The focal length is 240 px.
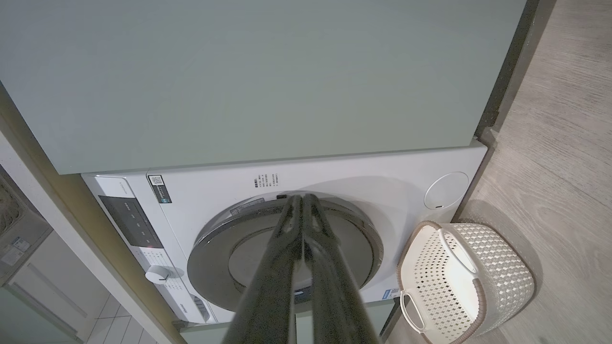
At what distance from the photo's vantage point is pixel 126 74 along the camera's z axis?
314 millimetres

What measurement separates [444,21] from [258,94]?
0.31 meters

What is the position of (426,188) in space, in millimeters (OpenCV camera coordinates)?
(281, 36, 529)

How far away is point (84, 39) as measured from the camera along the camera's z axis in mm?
284

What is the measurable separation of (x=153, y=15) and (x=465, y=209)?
29.56 inches

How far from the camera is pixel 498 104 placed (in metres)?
0.48

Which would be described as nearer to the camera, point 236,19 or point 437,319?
point 236,19

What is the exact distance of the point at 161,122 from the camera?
0.36 meters

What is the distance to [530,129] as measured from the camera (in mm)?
431

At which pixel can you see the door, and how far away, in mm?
[215,239], 475 mm

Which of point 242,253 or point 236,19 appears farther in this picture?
point 242,253

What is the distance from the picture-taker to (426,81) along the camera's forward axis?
15.37 inches

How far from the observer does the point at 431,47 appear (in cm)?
36.1

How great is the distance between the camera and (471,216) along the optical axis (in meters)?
0.58

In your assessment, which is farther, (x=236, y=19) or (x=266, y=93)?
(x=266, y=93)

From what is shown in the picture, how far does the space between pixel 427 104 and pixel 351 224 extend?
0.902 feet

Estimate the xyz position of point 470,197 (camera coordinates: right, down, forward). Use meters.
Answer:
(0.426, 0.062, 0.581)

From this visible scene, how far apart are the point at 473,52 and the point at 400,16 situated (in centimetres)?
15.1
